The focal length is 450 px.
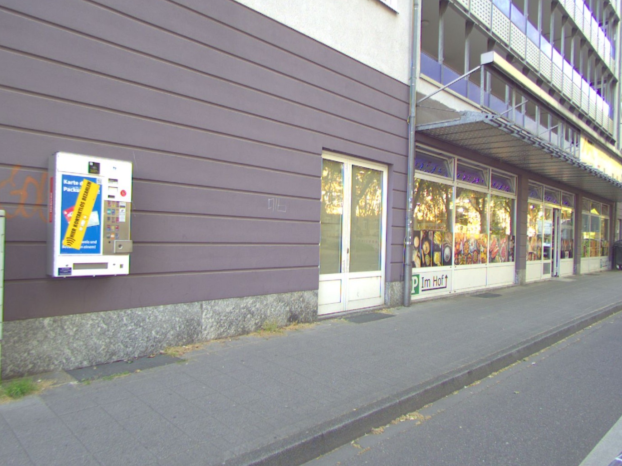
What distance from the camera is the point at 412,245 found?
8.32 m

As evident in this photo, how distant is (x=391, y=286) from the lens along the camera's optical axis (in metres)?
8.08

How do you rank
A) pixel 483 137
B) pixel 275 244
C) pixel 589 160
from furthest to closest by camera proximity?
pixel 589 160 → pixel 483 137 → pixel 275 244

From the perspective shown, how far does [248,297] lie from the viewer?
18.3 feet

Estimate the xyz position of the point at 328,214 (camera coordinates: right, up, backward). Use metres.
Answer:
(0.26, 0.27, -6.99)

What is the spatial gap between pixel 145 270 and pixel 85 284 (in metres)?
0.62

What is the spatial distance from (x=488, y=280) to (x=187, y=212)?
8.97 m

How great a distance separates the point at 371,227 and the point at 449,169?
3308 mm

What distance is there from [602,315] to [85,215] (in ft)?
30.8

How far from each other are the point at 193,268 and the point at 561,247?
50.3ft

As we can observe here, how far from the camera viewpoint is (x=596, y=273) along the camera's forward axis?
18.0 meters

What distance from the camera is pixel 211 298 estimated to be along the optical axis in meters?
5.12

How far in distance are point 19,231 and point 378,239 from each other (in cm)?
573

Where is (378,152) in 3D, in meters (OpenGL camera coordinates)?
(1.11, 1.30, -7.70)

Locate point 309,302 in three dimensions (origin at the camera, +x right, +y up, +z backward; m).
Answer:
(-0.04, -0.95, -6.43)

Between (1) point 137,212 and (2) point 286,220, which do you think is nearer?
(1) point 137,212

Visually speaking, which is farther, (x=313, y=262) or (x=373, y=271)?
(x=373, y=271)

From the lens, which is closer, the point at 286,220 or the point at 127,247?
the point at 127,247

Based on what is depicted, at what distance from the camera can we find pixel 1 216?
3.41 meters

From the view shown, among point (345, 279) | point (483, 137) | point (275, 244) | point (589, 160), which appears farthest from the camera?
point (589, 160)

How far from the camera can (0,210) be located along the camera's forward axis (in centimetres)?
344

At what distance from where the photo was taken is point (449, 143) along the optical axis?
9585mm

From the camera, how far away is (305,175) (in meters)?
6.33
